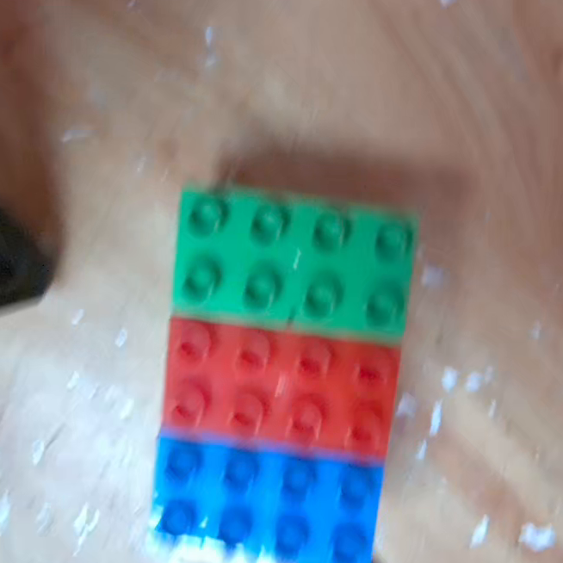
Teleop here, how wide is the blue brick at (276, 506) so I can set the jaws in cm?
Around 2.8 cm, I'd say.
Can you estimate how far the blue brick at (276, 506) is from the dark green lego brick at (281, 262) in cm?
It's about 6.3 cm.
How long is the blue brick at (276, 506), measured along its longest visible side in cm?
6.2 cm.
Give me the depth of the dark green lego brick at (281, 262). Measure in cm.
15.5 cm or so.
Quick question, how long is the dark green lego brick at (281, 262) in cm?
Estimated 6.3 cm.
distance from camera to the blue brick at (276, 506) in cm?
I'd estimate 16.1 cm.
